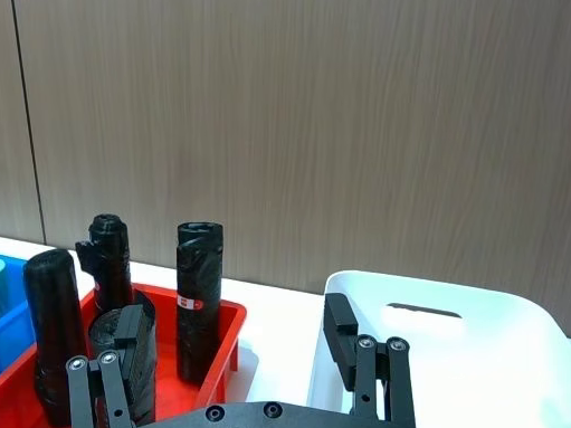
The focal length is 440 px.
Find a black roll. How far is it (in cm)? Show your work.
Position in the image: (200, 241)
Endpoints: (178, 302), (219, 302)
Size in the image = 219 - 178 = 41 px
Actual size ~ 4.1 cm
Distance = focal length * actual size / size in the image = 440 * 4.1 / 41 = 44.0 cm
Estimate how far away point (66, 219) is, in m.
0.717
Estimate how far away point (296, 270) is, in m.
0.622
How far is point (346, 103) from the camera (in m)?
0.528
